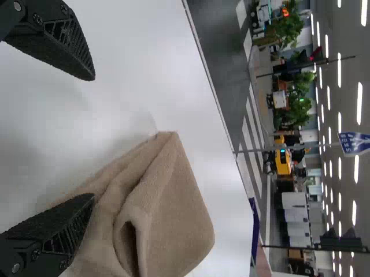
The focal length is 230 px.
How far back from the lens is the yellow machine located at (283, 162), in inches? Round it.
275 in
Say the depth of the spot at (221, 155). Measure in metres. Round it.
0.62 m
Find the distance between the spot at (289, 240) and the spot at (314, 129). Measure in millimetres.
5936 mm
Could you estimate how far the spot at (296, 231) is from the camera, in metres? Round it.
8.17 m
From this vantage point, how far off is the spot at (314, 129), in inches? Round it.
454 in
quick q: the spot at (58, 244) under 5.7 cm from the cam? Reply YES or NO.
NO
